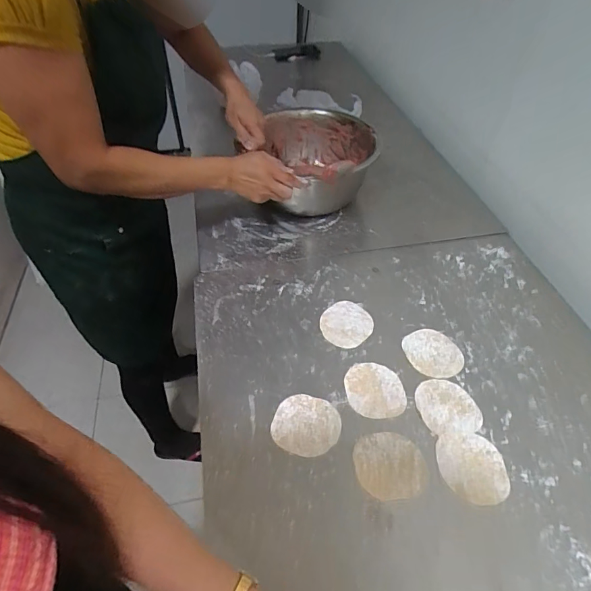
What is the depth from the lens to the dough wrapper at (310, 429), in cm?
53.3
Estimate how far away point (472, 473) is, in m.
0.495
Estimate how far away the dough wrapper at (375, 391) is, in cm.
57.2
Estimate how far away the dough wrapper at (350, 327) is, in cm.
64.2
